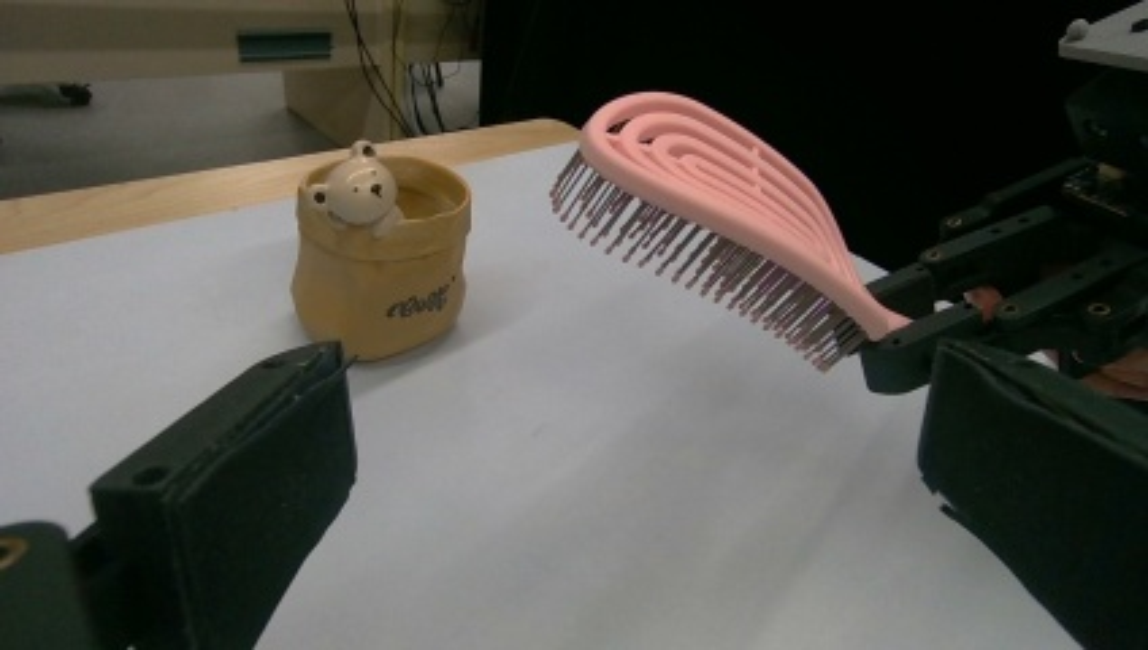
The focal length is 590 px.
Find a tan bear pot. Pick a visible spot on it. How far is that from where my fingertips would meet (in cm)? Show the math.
Where the fingertips would meet: at (624, 364), depth ≈ 11.4 cm
Tan bear pot: at (377, 285), depth ≈ 26.3 cm
Ahead = object depth − fingertip depth = 26.3 − 11.4 = 14.9 cm
Right of the fingertips ≈ -9.8 cm
Down from the fingertips ≈ -2.5 cm
Distance = √(ahead² + right² + down²) = √(14.9² + (-9.8)² + (-2.5)²) = 18.0 cm
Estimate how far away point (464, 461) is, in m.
0.257
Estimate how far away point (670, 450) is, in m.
0.289
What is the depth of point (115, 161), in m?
1.472
